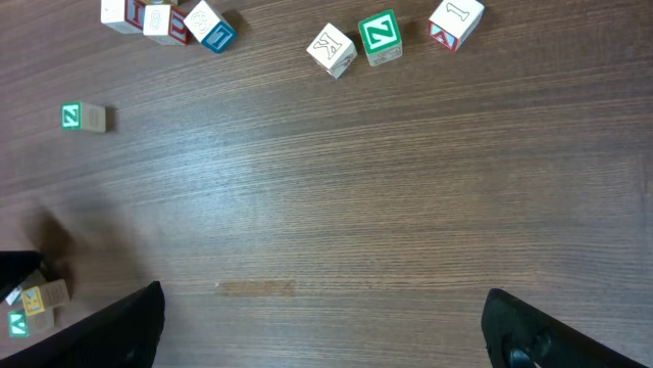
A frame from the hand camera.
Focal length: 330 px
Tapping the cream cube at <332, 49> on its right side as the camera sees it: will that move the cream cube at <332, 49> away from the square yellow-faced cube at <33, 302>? No
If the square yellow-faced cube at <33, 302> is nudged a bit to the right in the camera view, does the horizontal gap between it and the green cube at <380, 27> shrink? Yes
